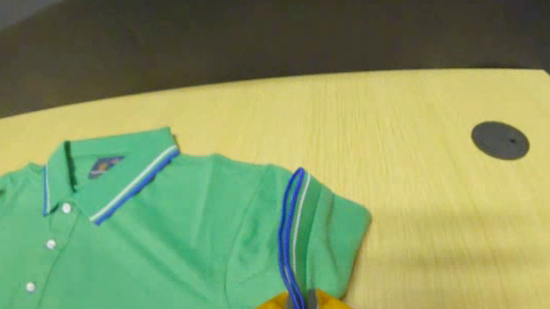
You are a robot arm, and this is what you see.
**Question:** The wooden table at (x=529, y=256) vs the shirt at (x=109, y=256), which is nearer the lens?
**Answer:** the wooden table

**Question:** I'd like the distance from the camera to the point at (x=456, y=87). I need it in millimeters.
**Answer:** 317 mm

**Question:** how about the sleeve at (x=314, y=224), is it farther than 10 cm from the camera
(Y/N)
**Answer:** Y

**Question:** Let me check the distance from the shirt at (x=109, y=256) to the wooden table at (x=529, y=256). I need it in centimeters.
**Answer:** 28.6 cm

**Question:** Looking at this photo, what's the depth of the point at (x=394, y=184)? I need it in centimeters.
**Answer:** 22.5 cm

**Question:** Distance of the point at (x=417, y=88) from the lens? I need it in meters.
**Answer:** 0.326 m

